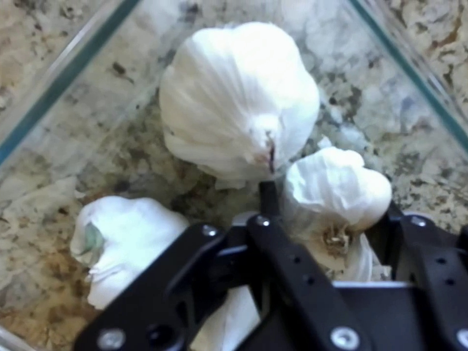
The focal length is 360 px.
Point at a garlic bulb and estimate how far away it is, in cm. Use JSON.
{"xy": [240, 91], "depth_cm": 12.0}
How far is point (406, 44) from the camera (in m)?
0.167
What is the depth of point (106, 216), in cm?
13.9
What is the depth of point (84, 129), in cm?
16.1
